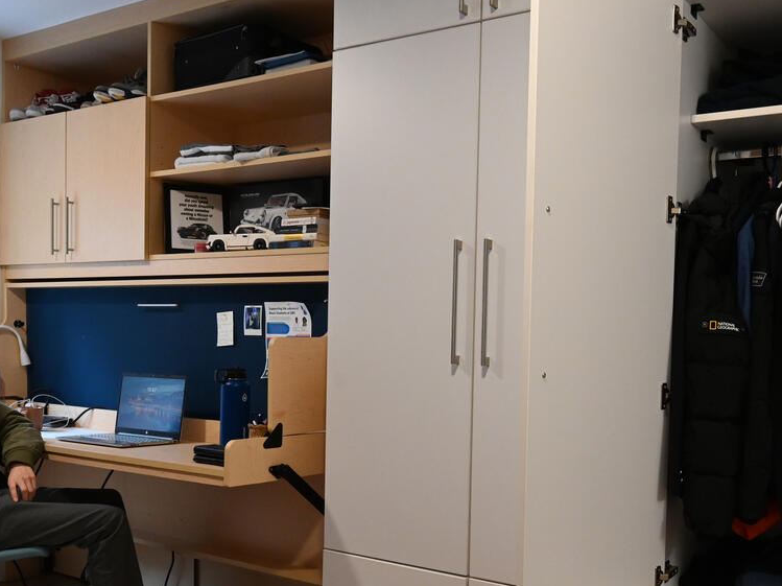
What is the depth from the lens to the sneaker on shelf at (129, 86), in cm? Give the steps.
Edges: (107, 90), (147, 90)
True span parallel to the image plane: about 17.3 cm
Span in pixels = 147 - 107 = 40 px
Focal length: about 860 px
Depth = focal length * true span / span in pixels = 860 * 17.3 / 40 = 371.9 cm
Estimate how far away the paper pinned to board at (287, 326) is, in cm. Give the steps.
Edges: (267, 302), (266, 378)
True span parallel to the image plane: about 30.2 cm
Span in pixels = sqrt((267 - 266)^2 + (378 - 302)^2) = 76 px
Depth = focal length * true span / span in pixels = 860 * 30.2 / 76 = 341.7 cm
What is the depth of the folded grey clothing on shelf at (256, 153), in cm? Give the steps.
Edges: (232, 156), (287, 148)
True span parallel to the image plane: about 21.0 cm
Span in pixels = sqrt((287 - 232)^2 + (156 - 148)^2) = 56 px
Depth = focal length * true span / span in pixels = 860 * 21.0 / 56 = 322.5 cm
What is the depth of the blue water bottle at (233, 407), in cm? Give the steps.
Edges: (233, 367), (235, 440)
True span parallel to the image plane: about 24.6 cm
Span in pixels = sqrt((235 - 233)^2 + (440 - 367)^2) = 73 px
Depth = focal length * true span / span in pixels = 860 * 24.6 / 73 = 289.8 cm
